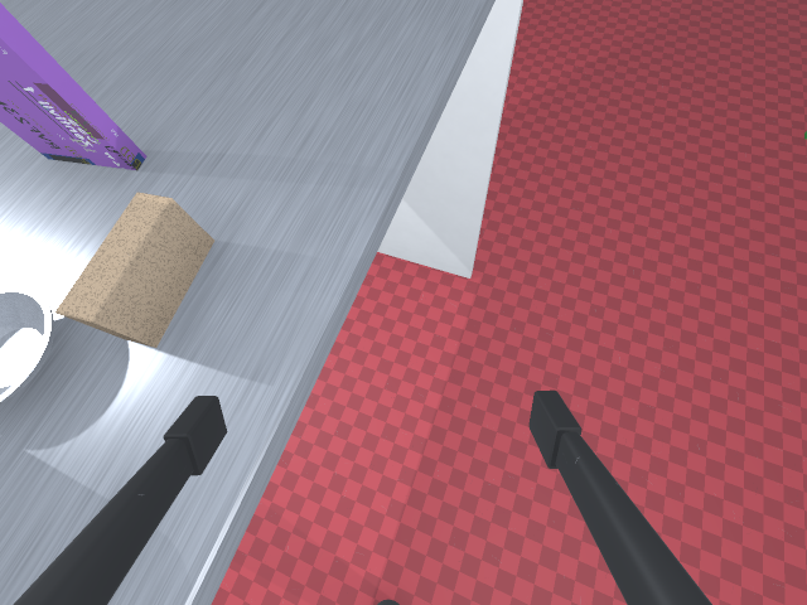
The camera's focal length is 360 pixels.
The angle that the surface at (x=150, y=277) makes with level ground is 90 deg.
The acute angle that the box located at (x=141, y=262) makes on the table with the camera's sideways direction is 75 deg.
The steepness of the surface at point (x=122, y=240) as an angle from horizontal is 0 deg.
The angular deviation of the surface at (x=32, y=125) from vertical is 0 deg.
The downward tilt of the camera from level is 66 deg.
